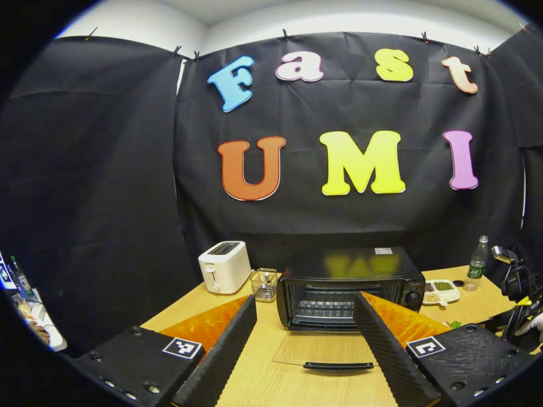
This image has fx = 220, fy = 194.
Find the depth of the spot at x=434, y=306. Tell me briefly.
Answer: The spot at x=434, y=306 sits about 39.2 cm away.
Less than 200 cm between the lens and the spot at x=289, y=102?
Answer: Yep.
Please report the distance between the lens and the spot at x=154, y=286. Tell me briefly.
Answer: About 78.6 cm.
